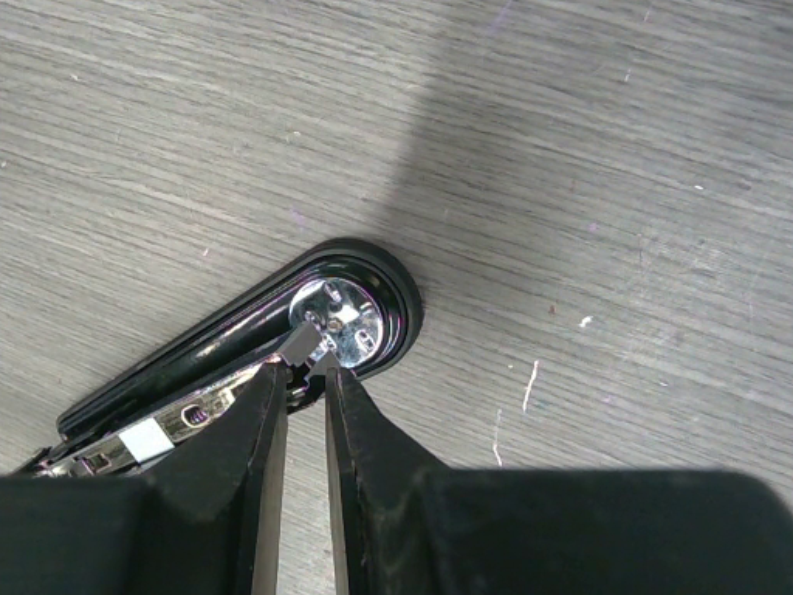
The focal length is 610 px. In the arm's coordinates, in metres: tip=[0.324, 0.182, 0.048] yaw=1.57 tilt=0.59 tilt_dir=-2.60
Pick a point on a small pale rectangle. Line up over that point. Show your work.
Small pale rectangle: pixel (146, 439)
Going straight down, the gripper lands at: (340, 334)
Error right in the picture ≈ -0.056 m
Error up in the picture ≈ -0.035 m
Picture right, in the arm's axes = (cos(yaw), sin(yaw)) = (cos(1.57), sin(1.57)) = (0.001, 1.000)
Picture up, in the arm's axes = (-sin(yaw), cos(yaw)) = (-1.000, 0.001)
Move = error right × picture right + error up × picture up = -0.056 × (0.001, 1.000) + (-0.035) × (-1.000, 0.001) = (0.035, -0.056) m
New position = tip + move = (0.324, 0.182) + (0.035, -0.056) = (0.359, 0.126) m
Distance to move = √(0.035² + (-0.056)²) = 0.066 m
Lined up already (within 0.02 m)? 0.066 ≥ 0.02, so no
